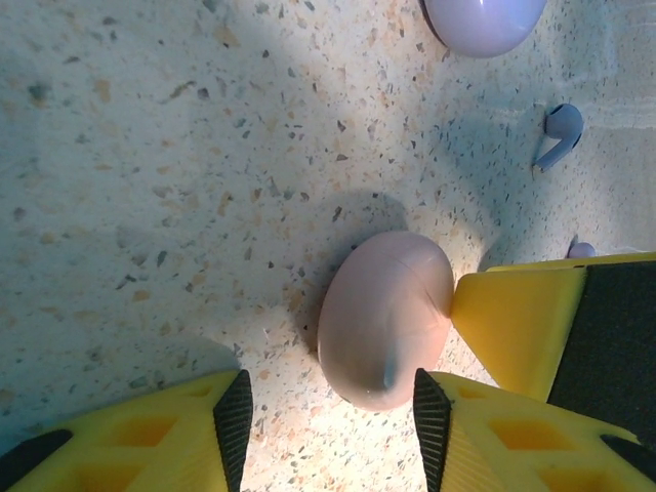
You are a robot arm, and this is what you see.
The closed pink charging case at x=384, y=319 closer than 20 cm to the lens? Yep
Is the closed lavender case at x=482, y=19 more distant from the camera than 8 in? Nope
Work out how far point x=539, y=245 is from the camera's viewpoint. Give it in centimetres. 21.7 cm
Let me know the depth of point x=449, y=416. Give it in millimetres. 70 mm
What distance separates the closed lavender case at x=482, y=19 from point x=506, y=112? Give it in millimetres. 65 mm
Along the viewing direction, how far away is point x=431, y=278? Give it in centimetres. 10.6 cm
